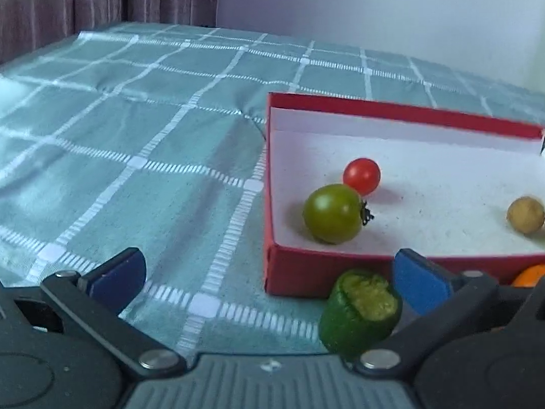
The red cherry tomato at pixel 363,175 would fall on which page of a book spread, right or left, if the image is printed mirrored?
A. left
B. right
A

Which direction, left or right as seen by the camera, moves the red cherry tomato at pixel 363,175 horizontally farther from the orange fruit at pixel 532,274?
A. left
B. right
A

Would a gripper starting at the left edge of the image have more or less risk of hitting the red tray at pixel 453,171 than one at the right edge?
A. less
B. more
A

